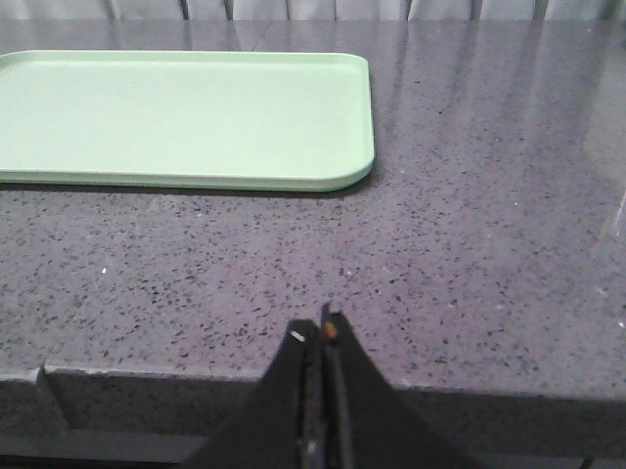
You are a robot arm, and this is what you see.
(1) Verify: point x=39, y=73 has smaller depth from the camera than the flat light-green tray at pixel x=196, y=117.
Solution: No.
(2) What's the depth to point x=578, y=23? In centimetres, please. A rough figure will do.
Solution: The estimated depth of point x=578, y=23 from the camera is 65 centimetres.
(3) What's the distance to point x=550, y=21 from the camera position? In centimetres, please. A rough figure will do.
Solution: From where the picture was taken, point x=550, y=21 is about 66 centimetres away.
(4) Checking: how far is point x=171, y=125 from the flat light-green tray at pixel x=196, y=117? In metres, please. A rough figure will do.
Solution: Measured in 3D, the distance from point x=171, y=125 to the flat light-green tray at pixel x=196, y=117 is 0.02 metres.
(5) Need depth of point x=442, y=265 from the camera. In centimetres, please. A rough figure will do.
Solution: Point x=442, y=265 lies at roughly 23 centimetres from the camera.
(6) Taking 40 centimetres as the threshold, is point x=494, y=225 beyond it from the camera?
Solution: No.
